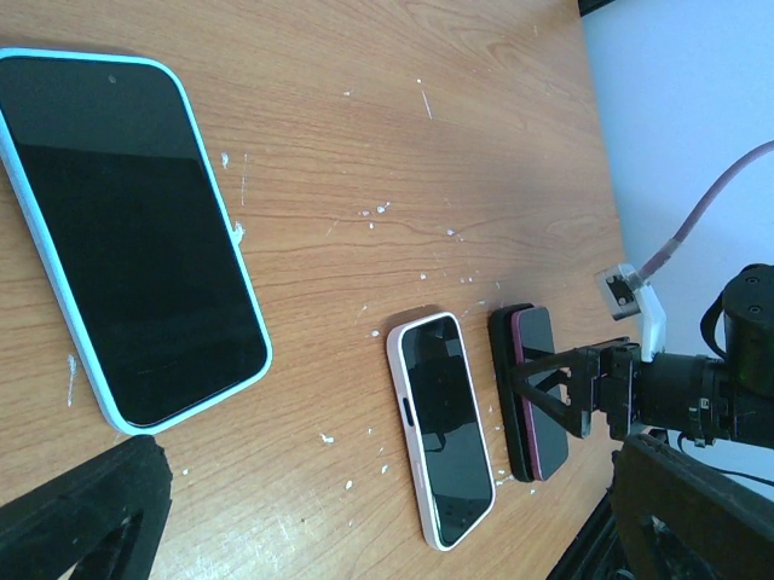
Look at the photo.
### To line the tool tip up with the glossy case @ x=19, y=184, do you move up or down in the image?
up

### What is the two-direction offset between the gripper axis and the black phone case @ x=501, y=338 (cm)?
right: 9.5 and down: 13.2

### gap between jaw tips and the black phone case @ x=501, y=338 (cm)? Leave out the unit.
31.9

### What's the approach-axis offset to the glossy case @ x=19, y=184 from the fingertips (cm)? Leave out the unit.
9.1

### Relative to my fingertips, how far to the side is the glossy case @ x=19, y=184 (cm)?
left: 12.9

